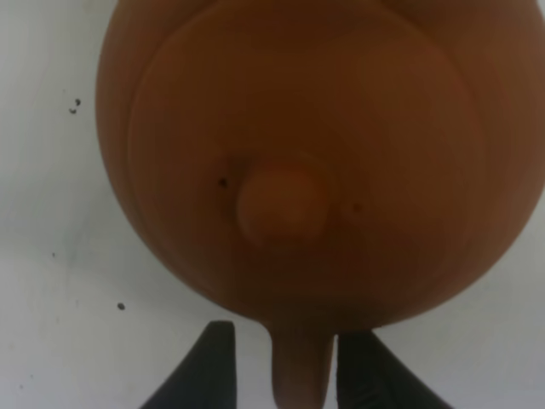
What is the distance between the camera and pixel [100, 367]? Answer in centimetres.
17.9
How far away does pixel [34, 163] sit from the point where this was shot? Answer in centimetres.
15.3
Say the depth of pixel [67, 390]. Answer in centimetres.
18.5
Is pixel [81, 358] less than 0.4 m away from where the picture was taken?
yes
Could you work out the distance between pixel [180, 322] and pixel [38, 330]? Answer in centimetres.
5.2
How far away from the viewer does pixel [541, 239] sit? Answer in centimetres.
13.4
